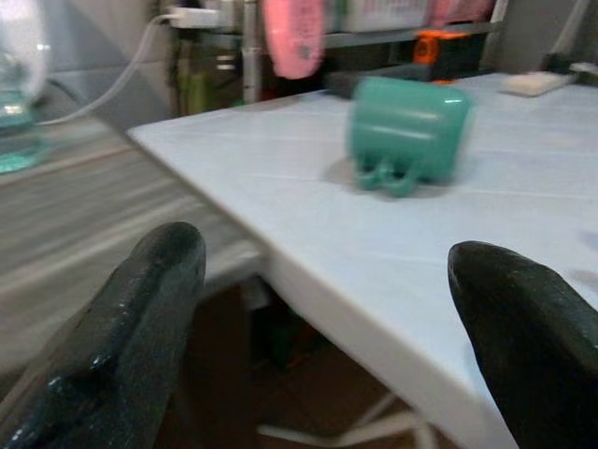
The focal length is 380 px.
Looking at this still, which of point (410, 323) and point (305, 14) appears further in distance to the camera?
point (305, 14)

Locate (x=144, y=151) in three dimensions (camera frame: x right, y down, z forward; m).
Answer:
(-0.182, -0.081, 0.436)

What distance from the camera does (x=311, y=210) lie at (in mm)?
296

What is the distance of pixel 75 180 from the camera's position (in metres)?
0.34

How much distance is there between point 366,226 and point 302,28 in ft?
1.22

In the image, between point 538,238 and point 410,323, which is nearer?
point 410,323

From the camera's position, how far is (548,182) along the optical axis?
0.33m

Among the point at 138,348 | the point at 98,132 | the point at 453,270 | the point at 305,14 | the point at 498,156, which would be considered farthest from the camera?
the point at 305,14

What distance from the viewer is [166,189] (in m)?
0.33

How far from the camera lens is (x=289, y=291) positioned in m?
0.26

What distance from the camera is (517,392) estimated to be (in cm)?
7.2

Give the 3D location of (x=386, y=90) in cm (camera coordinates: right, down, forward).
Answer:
(7.0, -10.9, 31.7)

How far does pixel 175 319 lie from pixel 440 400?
0.482ft

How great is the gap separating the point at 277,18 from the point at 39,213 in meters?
0.36

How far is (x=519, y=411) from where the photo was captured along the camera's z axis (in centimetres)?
7.2

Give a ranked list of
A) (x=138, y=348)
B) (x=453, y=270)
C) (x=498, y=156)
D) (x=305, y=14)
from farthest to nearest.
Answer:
(x=305, y=14)
(x=498, y=156)
(x=453, y=270)
(x=138, y=348)

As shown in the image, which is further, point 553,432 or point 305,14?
point 305,14

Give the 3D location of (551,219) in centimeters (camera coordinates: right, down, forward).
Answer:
(18.5, -0.1, 27.9)

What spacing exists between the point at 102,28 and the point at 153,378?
86.6 centimetres

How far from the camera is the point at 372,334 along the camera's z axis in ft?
0.66

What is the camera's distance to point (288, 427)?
0.83m

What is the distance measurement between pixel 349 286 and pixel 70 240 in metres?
0.19

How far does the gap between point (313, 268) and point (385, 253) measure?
0.05m
